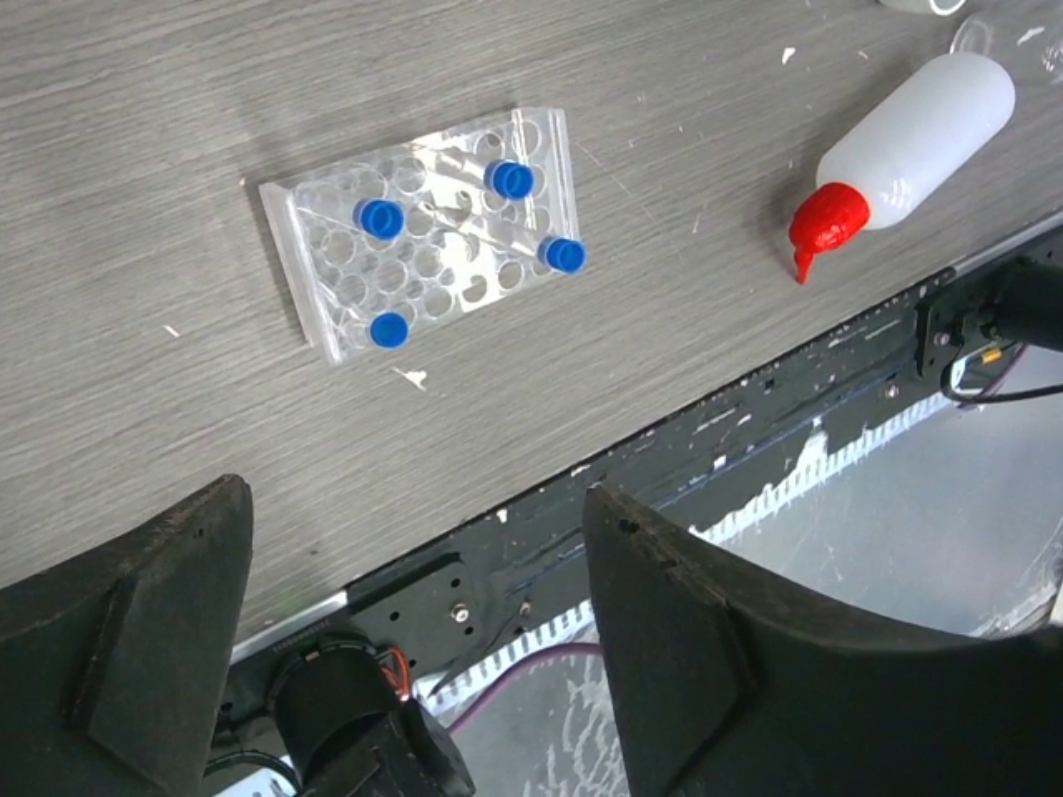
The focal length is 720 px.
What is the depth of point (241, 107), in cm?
28.6
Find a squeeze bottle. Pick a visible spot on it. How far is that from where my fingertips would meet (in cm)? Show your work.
Where the fingertips would meet: at (414, 489), depth ≈ 14.9 cm
Squeeze bottle: at (942, 115), depth ≈ 40.5 cm
Ahead = object depth - fingertip depth = 40.5 - 14.9 = 25.6 cm
Right of the fingertips ≈ 29.7 cm
Down from the fingertips ≈ -18.2 cm
Straight-line distance = √(ahead² + right² + down²) = √(25.6² + 29.7² + (-18.2)²) = 43.2 cm
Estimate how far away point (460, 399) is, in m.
0.38
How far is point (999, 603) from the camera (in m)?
0.82
